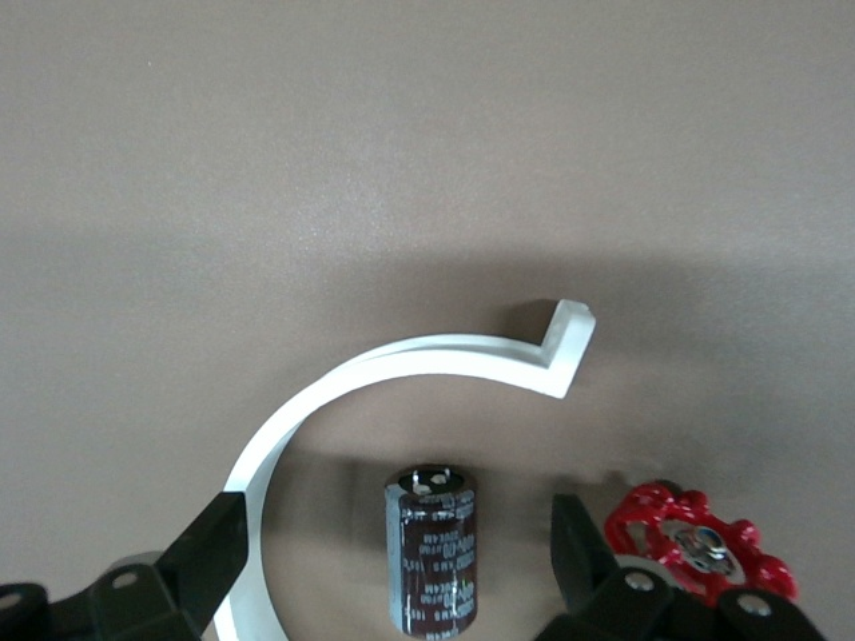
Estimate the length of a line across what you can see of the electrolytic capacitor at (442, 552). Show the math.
True span ≈ 2.8 cm
Endpoints: (388, 553), (476, 552)
Span in the image = sqrt((476 - 388)^2 + (553 - 552)^2) = 88 px
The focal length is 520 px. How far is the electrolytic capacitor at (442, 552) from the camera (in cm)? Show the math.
Depth = focal length * true span / span in the image = 520 * 2.8 / 88 = 16.5 cm
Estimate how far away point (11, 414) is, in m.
0.198
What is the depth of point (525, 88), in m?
0.166
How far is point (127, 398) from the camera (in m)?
0.192
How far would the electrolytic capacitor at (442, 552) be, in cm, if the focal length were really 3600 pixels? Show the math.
Depth = focal length * true span / span in the image = 3600 * 2.8 / 88 = 114.5 cm
